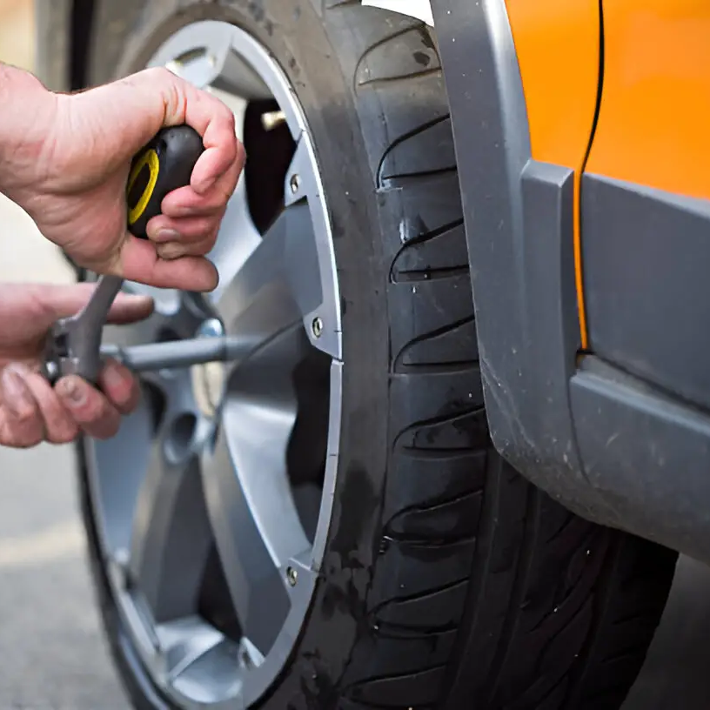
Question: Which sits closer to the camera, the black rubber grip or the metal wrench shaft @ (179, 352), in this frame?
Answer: The black rubber grip.

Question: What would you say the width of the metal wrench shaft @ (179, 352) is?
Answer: About 0.02m.

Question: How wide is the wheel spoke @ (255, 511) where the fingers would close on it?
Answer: About 0.06m.

